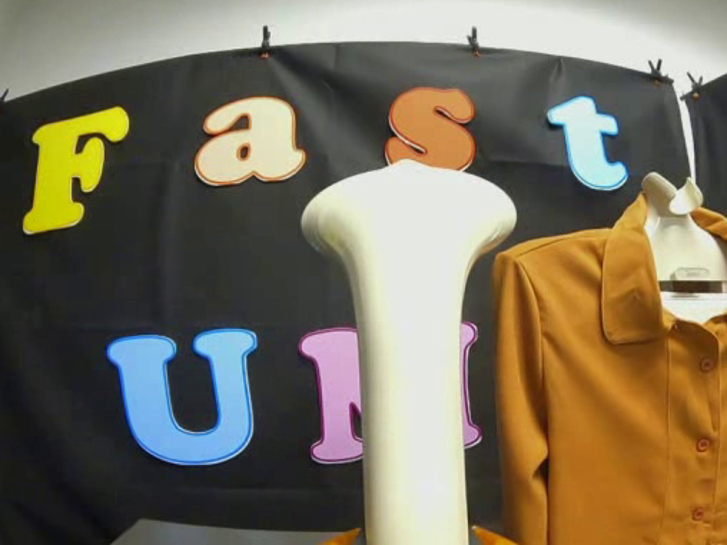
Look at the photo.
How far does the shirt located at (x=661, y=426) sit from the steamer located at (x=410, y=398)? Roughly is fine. Approximately 395 mm.
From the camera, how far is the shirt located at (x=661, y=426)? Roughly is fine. Approximately 369 mm.
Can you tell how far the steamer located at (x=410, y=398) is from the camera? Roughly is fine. Approximately 123 mm.
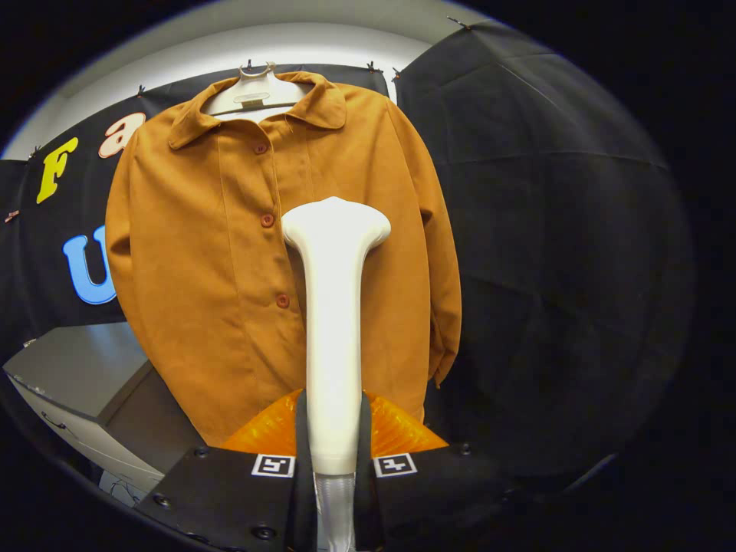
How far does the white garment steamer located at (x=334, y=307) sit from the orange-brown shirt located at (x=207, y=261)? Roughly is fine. Approximately 189 mm.
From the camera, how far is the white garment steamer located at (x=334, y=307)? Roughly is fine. Approximately 131 mm.
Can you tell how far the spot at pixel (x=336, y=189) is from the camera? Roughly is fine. Approximately 266 mm.
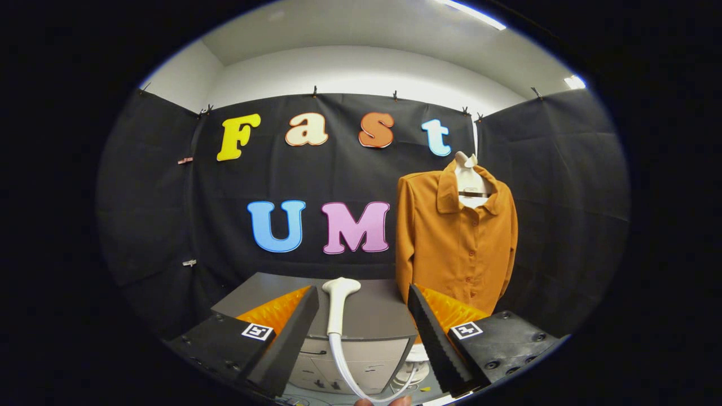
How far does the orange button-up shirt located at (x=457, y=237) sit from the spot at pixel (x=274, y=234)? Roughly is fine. Approximately 848 mm.
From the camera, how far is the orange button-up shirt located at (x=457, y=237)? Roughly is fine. Approximately 454 mm.
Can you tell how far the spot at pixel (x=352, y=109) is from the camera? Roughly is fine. Approximately 929 mm.
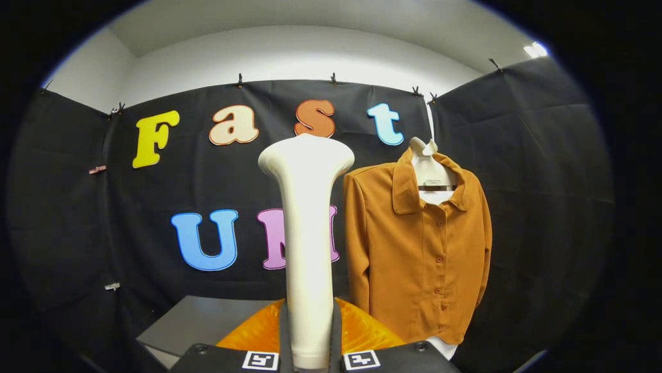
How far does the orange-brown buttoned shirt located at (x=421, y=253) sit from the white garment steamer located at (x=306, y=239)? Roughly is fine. Approximately 394 mm.
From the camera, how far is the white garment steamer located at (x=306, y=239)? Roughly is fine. Approximately 124 mm.
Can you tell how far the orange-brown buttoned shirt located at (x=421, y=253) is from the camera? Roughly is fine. Approximately 422 mm.
